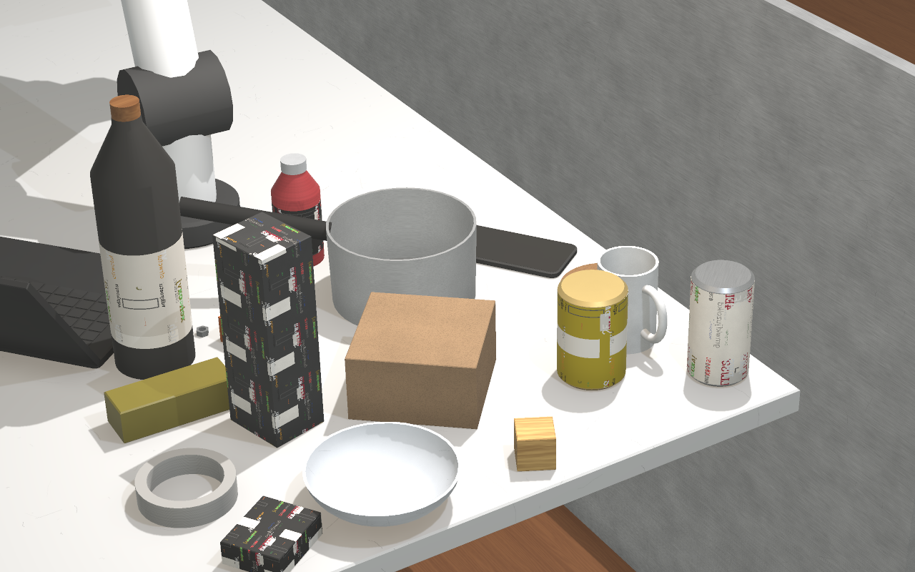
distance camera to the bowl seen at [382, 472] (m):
1.93
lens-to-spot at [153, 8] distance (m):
2.24
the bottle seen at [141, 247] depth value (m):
2.01
